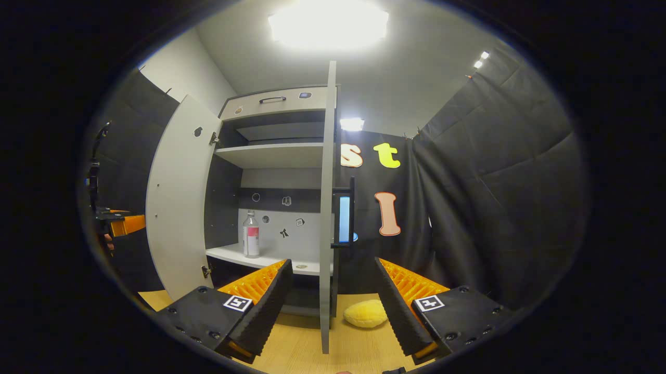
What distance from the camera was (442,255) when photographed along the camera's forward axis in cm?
79.4

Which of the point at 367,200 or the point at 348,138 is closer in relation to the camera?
the point at 367,200

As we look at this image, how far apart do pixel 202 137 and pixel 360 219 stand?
937 mm

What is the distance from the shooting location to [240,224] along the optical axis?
2.628 feet

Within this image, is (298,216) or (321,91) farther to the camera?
(298,216)

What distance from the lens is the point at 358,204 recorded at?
38.82 inches

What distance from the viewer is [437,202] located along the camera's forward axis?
37.04 inches

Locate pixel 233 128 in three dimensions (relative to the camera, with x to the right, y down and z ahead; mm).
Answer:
(-500, -358, 674)

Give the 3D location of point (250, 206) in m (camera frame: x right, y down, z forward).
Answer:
(-0.448, 0.097, 0.817)

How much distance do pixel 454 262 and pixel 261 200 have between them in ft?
3.737

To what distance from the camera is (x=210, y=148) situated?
0.535m

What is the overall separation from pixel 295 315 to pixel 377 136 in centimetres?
146.5

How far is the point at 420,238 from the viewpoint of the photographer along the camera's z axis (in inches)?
37.89

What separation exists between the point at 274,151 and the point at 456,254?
1085 millimetres

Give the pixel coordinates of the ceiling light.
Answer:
[328, 23]

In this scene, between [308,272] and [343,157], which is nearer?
[308,272]

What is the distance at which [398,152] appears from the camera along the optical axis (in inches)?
49.22

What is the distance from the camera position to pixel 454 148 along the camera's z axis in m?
0.753
